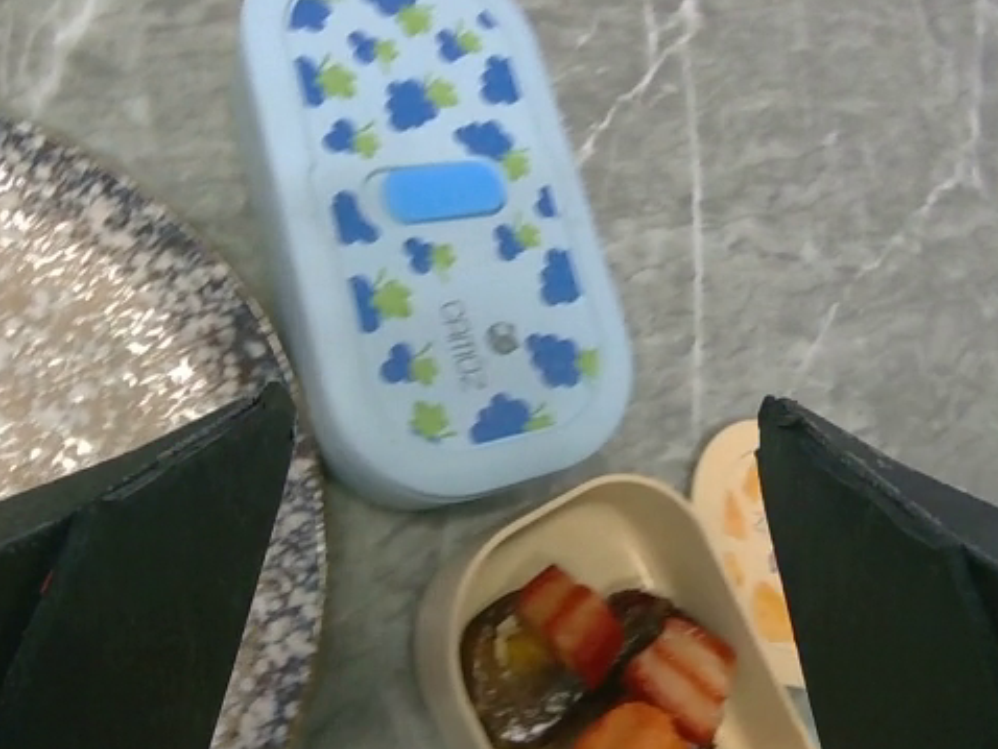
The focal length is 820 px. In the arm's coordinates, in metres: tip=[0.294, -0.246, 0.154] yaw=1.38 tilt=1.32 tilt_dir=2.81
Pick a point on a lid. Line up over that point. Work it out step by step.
Lid: at (466, 366)
Where the gripper would land: (366, 496)
Error right in the picture ≈ 0.023 m
Error up in the picture ≈ 0.039 m
Picture right, in the arm's axes = (cos(yaw), sin(yaw)) = (cos(1.38), sin(1.38)) = (0.190, 0.982)
Picture up, in the arm's axes = (-sin(yaw), cos(yaw)) = (-0.982, 0.190)
Move = error right × picture right + error up × picture up = 0.023 × (0.190, 0.982) + 0.039 × (-0.982, 0.190) = (-0.034, 0.030) m
New position = tip + move = (0.294, -0.246) + (-0.034, 0.030) = (0.260, -0.216) m
Length of the move = √((-0.034)² + 0.030²) = 0.045 m
Lined up already (within 0.02 m)? 0.045 ≥ 0.02, so no
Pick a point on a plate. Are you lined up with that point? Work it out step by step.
Plate: at (67, 324)
Where the gripper would land: (366, 496)
Error right in the picture ≈ -0.085 m
Error up in the picture ≈ 0.046 m
Picture right, in the arm's axes = (cos(yaw), sin(yaw)) = (cos(1.38), sin(1.38)) = (0.190, 0.982)
Picture up, in the arm's axes = (-sin(yaw), cos(yaw)) = (-0.982, 0.190)
Move = error right × picture right + error up × picture up = -0.085 × (0.190, 0.982) + 0.046 × (-0.982, 0.190) = (-0.061, -0.075) m
New position = tip + move = (0.294, -0.246) + (-0.061, -0.075) = (0.233, -0.321) m
Length of the move = √((-0.061)² + (-0.075)²) = 0.097 m
Lined up (within 0.02 m)? 0.097 ≥ 0.02, so no
